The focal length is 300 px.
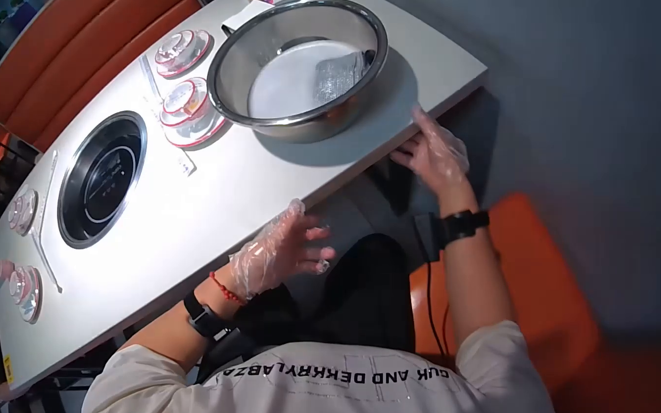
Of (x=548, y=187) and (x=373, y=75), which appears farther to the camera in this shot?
(x=548, y=187)

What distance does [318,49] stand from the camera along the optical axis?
0.49 metres

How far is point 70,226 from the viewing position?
24.19 inches

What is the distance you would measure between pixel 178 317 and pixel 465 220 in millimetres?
406

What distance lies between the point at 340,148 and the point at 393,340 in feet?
1.14

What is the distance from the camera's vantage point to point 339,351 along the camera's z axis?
0.30m

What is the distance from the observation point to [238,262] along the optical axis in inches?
14.58

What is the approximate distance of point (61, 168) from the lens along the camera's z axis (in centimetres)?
63.1

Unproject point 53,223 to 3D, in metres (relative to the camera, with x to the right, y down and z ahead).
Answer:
(-0.747, 0.060, 0.560)

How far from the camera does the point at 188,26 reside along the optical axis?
0.70 meters

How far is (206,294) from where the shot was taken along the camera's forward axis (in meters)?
0.36

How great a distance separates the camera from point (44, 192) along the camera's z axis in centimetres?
62.2

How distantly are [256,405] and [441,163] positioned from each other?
1.210 ft

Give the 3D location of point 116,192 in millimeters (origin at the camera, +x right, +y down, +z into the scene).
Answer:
(-525, -30, 607)

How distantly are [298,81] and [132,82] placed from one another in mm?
548

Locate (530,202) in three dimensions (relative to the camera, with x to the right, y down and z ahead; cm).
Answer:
(44.4, -0.2, 55.9)

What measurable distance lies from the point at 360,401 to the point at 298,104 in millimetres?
418

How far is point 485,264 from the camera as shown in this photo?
1.259 ft

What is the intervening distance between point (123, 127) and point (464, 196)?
830 millimetres
